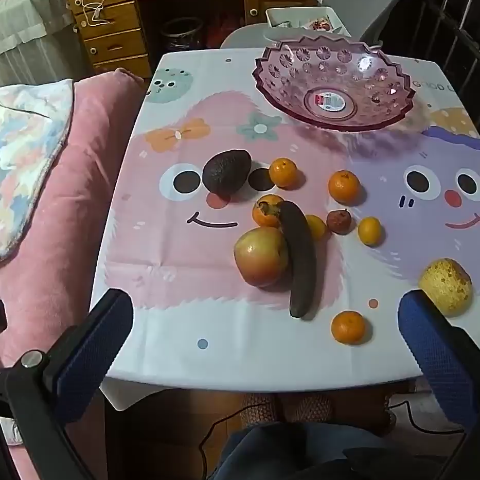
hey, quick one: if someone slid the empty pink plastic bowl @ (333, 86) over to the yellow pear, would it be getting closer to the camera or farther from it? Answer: closer
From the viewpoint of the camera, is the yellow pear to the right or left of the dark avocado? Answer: right
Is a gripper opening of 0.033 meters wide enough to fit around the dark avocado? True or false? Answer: false
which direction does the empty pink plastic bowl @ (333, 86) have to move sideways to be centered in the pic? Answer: left
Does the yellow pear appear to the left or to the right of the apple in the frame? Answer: right
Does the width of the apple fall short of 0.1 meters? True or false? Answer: true
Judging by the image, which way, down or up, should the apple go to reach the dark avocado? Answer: up
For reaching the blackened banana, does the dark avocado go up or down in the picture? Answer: down
